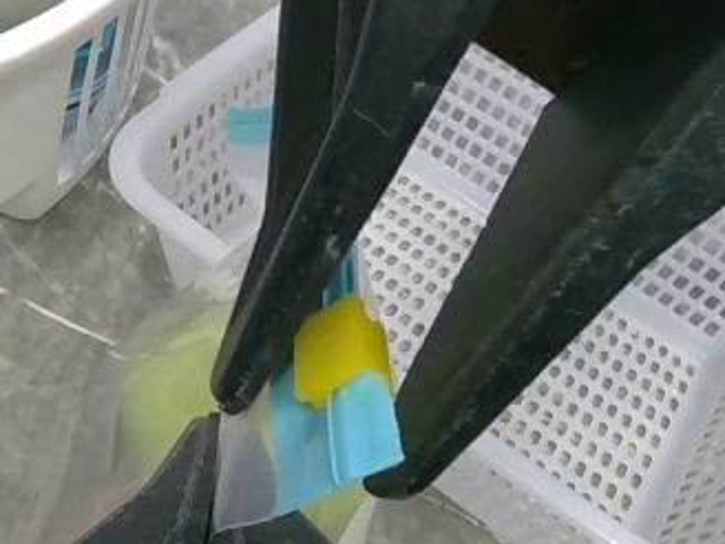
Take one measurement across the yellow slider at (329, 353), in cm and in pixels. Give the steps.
True span ≈ 1.1 cm
Opposite edges: (295, 362), (385, 339)
Apparent span = sqrt((385 - 295)^2 + (362 - 339)^2) = 93 px
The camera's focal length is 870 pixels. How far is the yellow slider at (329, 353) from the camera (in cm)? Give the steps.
Depth = focal length * true span / apparent span = 870 * 1.1 / 93 = 10.3 cm
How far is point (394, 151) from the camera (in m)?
0.096
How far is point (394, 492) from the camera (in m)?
0.115
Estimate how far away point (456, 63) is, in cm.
9.2
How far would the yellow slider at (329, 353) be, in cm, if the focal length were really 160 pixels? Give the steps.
Depth = focal length * true span / apparent span = 160 * 1.1 / 93 = 1.9 cm
